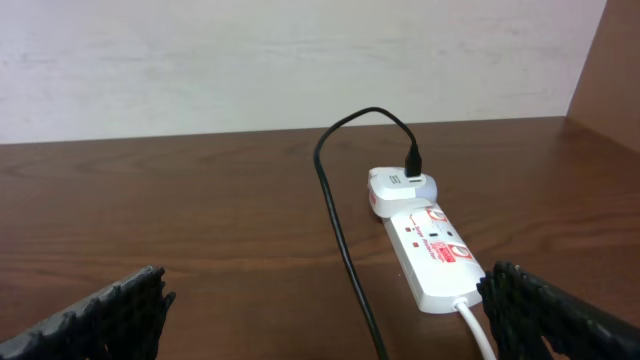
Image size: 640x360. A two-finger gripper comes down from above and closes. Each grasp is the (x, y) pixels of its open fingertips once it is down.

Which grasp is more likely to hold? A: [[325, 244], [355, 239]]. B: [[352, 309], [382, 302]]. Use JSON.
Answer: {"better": "A", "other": "slips"}

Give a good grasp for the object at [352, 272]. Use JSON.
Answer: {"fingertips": [[331, 256], [358, 253]]}

